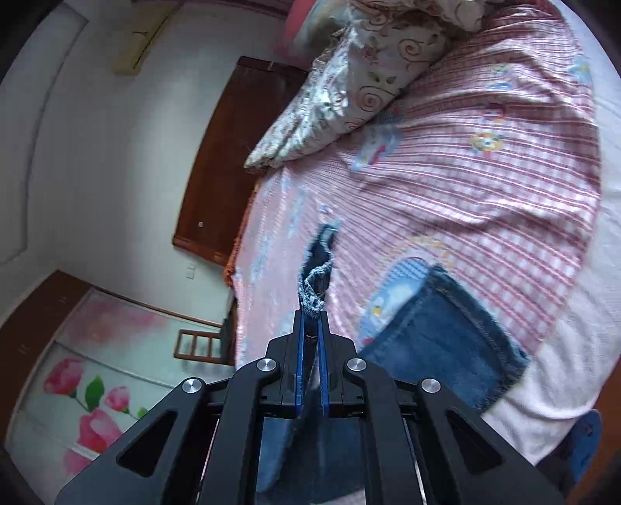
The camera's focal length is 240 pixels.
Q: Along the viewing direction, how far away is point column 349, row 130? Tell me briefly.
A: About 50.4 cm from the camera.
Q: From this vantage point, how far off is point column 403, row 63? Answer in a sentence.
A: The depth is 27.5 cm.
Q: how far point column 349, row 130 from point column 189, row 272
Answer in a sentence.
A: That's roughly 204.3 cm.
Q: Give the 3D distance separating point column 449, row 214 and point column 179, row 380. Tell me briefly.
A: Best guess: 204.7 cm.
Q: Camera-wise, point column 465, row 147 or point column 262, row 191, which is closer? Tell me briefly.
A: Point column 465, row 147, by the look of it.
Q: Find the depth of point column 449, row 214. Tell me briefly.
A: Approximately 22.2 cm.
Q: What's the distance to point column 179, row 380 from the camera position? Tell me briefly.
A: Approximately 153.6 cm.
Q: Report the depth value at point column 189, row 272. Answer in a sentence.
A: I'd say 207.2 cm.
